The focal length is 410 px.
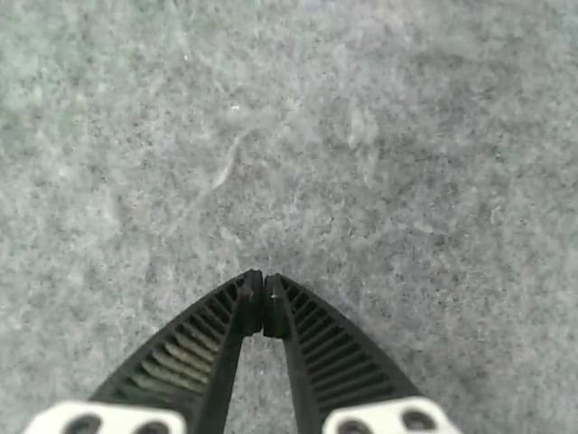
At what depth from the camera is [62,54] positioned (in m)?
0.147

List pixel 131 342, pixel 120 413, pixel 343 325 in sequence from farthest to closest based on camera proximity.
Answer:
1. pixel 131 342
2. pixel 343 325
3. pixel 120 413

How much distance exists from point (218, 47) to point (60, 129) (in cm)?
6.3

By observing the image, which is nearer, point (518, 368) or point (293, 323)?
point (293, 323)

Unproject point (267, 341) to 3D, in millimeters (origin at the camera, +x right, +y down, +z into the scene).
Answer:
(-10, 42, 137)

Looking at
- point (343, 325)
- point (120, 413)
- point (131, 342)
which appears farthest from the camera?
point (131, 342)

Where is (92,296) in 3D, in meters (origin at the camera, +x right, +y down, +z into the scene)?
(-0.067, 0.026, 0.134)

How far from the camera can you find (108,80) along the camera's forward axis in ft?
0.479

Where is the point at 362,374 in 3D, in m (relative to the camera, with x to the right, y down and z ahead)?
(0.014, 0.034, 0.089)

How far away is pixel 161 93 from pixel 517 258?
0.140 meters

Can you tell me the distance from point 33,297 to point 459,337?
5.61 inches

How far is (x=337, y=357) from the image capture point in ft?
0.312

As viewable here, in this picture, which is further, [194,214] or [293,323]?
[194,214]

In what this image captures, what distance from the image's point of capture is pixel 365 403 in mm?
80

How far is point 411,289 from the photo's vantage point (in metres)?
0.142

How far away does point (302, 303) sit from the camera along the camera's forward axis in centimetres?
11.8

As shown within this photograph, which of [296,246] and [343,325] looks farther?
[296,246]

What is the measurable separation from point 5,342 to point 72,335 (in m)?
0.021

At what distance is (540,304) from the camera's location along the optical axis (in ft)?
0.473

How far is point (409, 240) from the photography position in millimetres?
144

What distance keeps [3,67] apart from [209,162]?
8.2 centimetres

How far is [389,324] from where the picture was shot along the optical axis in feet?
0.459

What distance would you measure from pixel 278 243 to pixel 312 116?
0.158ft
